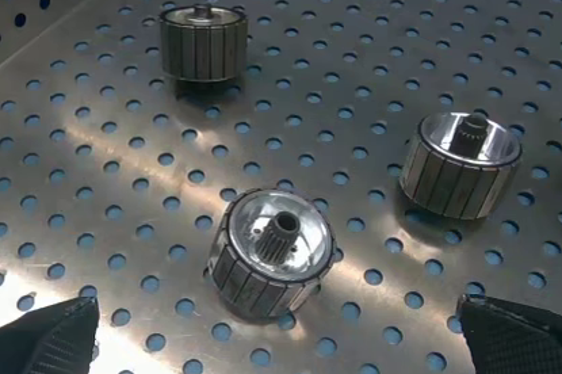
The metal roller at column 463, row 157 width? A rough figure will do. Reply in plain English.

To fit around the metal roller at column 463, row 157, the fingers should spread 38 millimetres.

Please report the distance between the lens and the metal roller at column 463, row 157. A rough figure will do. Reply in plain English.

Relative to the camera, the metal roller at column 463, row 157 sits at a depth of 189 millimetres.

